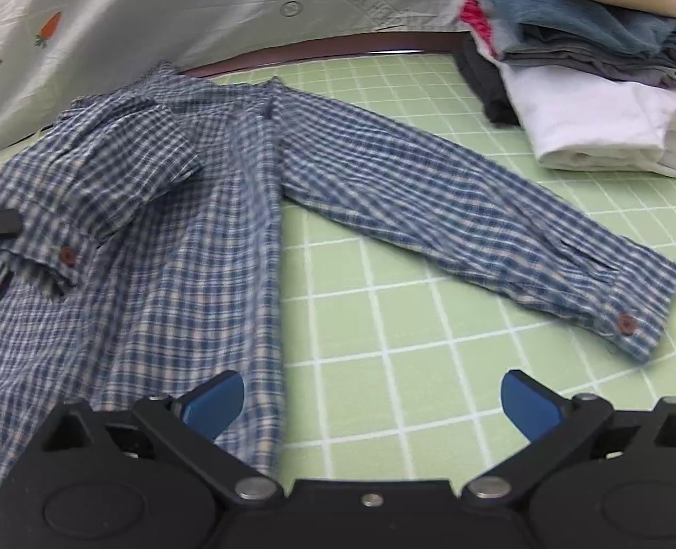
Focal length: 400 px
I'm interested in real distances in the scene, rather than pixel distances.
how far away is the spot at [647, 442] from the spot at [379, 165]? 11.9 inches.
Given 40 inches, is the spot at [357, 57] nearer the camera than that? Yep.
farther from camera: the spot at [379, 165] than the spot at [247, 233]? Yep.
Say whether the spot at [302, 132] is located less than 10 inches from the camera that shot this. Nope.
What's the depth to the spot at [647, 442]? 2.2 inches.
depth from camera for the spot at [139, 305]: 10.0 inches.
